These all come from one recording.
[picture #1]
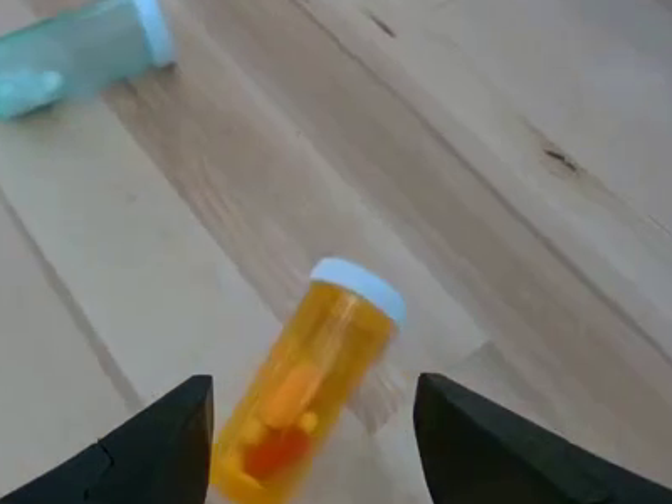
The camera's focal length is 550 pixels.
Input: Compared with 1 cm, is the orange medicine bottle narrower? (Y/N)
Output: N
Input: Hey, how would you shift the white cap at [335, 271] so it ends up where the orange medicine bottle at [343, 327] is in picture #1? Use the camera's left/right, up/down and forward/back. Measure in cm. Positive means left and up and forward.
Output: -0.1, -1.3, -0.5
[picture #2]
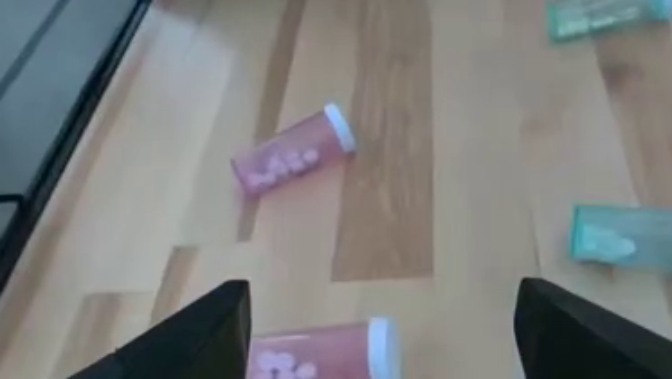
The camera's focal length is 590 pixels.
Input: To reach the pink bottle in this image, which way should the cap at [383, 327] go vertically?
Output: up
